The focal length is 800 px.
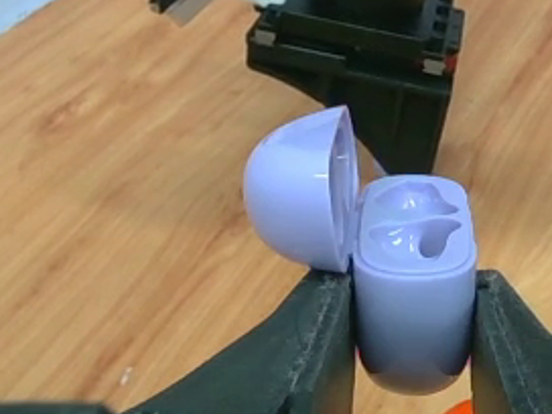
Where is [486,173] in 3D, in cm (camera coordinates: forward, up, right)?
(43.8, 1.9, 11.9)

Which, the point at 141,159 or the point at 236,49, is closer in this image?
the point at 141,159

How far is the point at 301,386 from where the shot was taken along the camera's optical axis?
0.088 metres

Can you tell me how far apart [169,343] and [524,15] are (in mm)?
349

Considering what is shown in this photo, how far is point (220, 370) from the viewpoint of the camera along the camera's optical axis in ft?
0.312

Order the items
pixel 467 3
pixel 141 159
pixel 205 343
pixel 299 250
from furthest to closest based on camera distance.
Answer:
pixel 467 3 → pixel 141 159 → pixel 205 343 → pixel 299 250

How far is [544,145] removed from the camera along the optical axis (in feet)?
1.458

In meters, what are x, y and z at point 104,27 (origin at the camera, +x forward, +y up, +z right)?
(0.684, 0.149, -0.139)

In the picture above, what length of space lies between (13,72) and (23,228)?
0.677 feet

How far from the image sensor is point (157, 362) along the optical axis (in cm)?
39.2

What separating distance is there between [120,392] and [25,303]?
93 mm

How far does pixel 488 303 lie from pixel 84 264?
1.209 ft

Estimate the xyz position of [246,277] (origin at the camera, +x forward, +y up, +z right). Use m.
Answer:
(0.422, -0.036, -0.014)

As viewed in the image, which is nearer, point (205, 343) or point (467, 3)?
point (205, 343)

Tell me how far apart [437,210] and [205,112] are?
0.423 metres

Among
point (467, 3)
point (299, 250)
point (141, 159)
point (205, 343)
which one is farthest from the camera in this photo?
point (467, 3)

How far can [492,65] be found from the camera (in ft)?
1.702

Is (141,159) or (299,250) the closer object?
(299,250)

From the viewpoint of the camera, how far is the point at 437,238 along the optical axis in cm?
13.3

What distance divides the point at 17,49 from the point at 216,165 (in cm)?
27.1

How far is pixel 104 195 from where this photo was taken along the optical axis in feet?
1.656

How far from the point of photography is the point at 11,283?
462 millimetres

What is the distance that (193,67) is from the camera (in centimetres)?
60.1
